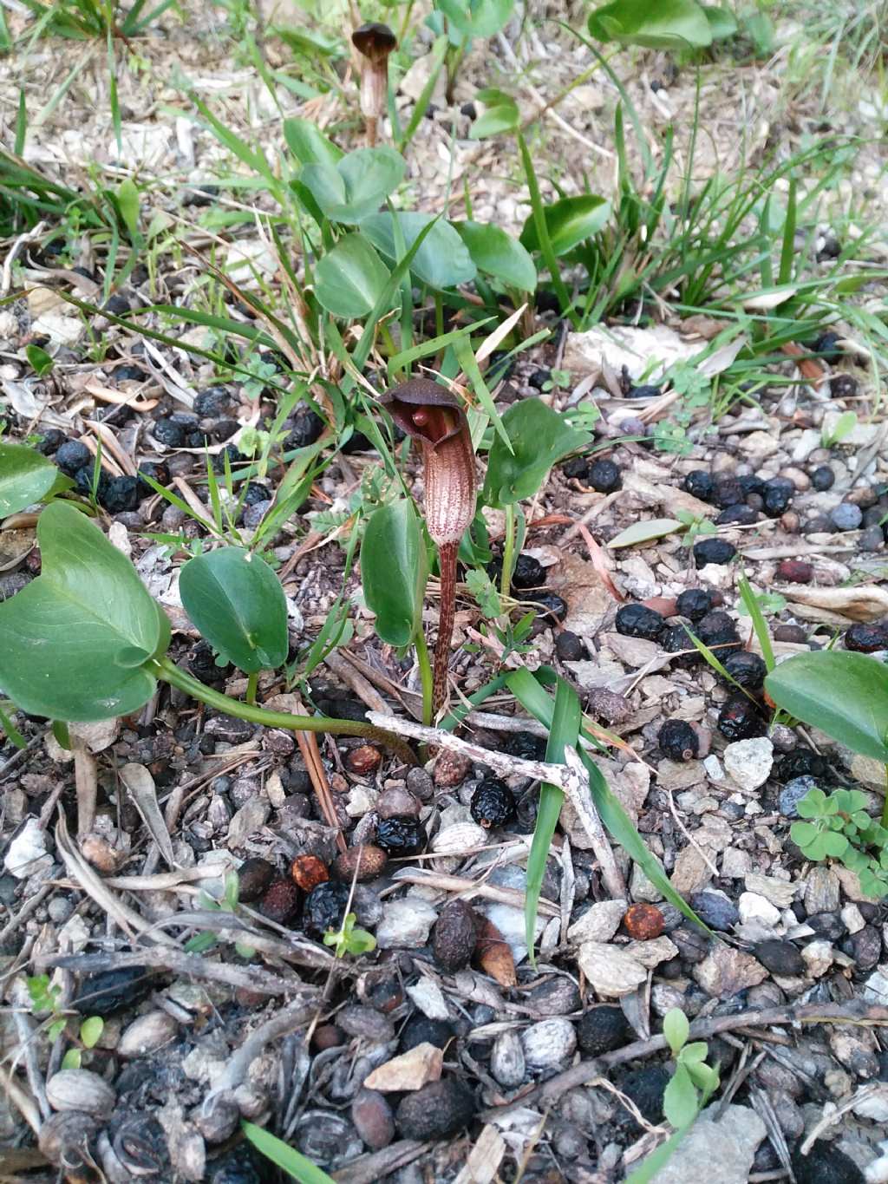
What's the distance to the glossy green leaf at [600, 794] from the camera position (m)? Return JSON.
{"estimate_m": 0.329}
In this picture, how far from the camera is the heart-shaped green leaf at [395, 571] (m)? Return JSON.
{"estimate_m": 0.323}
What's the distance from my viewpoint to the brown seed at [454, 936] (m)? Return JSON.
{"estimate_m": 0.314}
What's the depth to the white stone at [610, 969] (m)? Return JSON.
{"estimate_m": 0.311}
